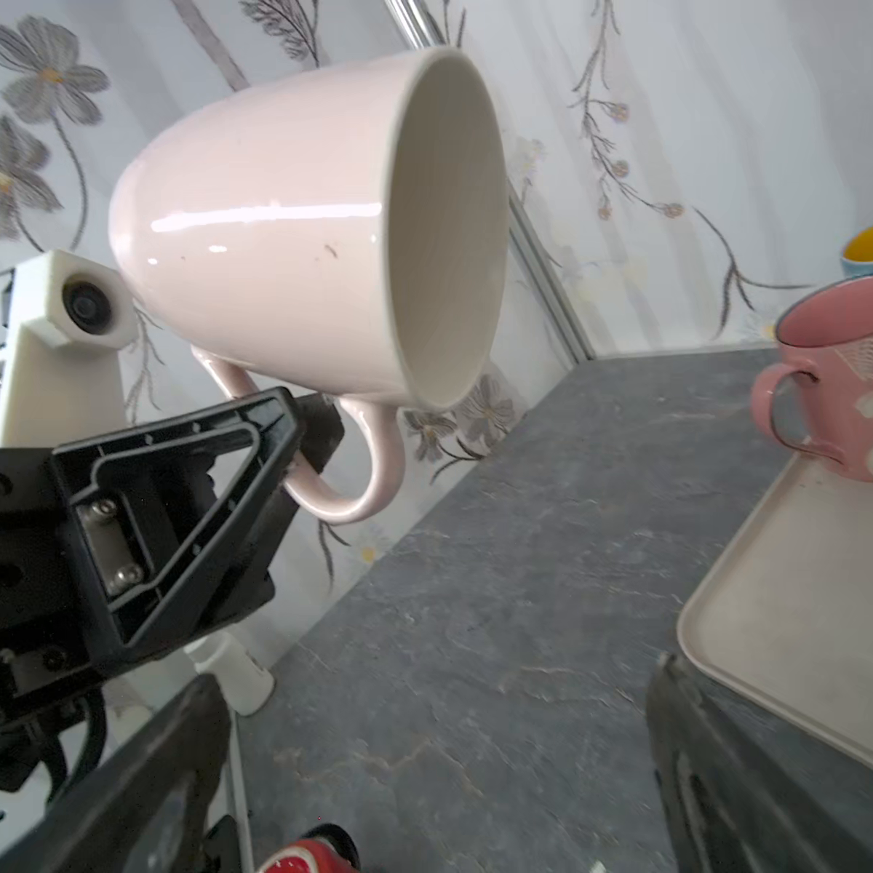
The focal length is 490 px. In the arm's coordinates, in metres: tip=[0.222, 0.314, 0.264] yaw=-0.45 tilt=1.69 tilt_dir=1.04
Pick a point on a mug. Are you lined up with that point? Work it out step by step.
Mug: pixel (311, 210)
Going straight down, the gripper lands: below the image
Error right in the image ≈ 0.026 m
Error up in the image ≈ 0.035 m
Image right, in the arm's axes = (cos(yaw), sin(yaw)) = (cos(-0.45), sin(-0.45)) = (0.900, -0.435)
Image up, in the arm's axes = (-sin(yaw), cos(yaw)) = (0.435, 0.900)
Move = error right × image right + error up × image up = 0.026 × (0.900, -0.435) + 0.035 × (0.435, 0.900) = (0.039, 0.020) m
Goal = tip + move = (0.222, 0.314) + (0.039, 0.020) = (0.261, 0.334) m
Length of the move = √(0.039² + 0.020²) = 0.044 m
Lined up (within 0.02 m)? 0.044 ≥ 0.02, so no
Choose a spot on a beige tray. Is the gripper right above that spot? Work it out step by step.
Beige tray: pixel (863, 616)
Going straight down, the gripper lands: below the image
Error right in the image ≈ 0.155 m
Error up in the image ≈ 0.171 m
Image right, in the arm's axes = (cos(yaw), sin(yaw)) = (cos(-0.45), sin(-0.45)) = (0.900, -0.435)
Image up, in the arm's axes = (-sin(yaw), cos(yaw)) = (0.435, 0.900)
Move = error right × image right + error up × image up = 0.155 × (0.900, -0.435) + 0.171 × (0.435, 0.900) = (0.214, 0.086) m
Goal = tip + move = (0.222, 0.314) + (0.214, 0.086) = (0.436, 0.400) m
Length of the move = √(0.214² + 0.086²) = 0.231 m
Lined up (within 0.02 m)? 0.231 ≥ 0.02, so no
